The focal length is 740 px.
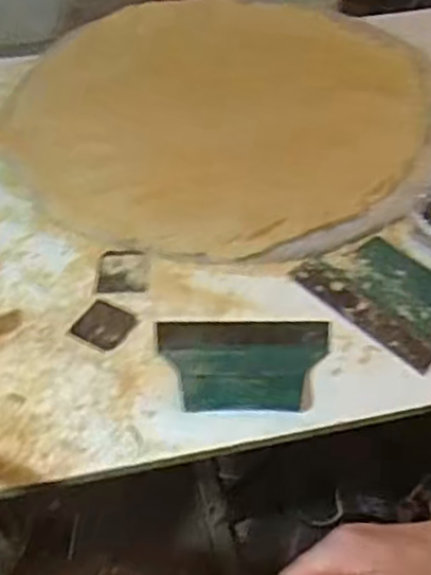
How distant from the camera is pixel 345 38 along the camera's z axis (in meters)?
1.169

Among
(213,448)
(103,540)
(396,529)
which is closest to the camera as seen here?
(396,529)

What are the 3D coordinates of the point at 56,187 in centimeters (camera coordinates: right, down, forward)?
(-21.4, -13.5, 99.6)

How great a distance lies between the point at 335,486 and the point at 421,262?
59.5cm

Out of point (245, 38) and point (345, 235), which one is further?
point (245, 38)

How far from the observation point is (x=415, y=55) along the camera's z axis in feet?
3.826

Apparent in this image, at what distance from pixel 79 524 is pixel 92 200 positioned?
0.642 m

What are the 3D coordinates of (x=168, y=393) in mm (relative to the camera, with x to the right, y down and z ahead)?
(-49, 110, 792)

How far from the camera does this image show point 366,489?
4.438 ft

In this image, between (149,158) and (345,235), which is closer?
(345,235)

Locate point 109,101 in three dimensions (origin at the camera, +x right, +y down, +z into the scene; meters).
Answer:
(-0.158, -0.278, 1.087)

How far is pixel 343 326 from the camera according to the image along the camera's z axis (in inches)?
33.12

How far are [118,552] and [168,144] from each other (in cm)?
75.9

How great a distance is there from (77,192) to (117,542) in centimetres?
69.0

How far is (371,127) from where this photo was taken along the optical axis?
1030mm

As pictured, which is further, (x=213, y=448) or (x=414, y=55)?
(x=414, y=55)

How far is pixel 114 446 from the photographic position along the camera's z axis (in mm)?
745

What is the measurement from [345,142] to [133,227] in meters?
0.316

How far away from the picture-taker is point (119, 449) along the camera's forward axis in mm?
742

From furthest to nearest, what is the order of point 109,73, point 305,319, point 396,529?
point 109,73 > point 305,319 > point 396,529

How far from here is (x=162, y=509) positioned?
4.479 ft

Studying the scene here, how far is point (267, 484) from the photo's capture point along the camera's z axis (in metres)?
1.359

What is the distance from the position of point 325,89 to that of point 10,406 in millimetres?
622
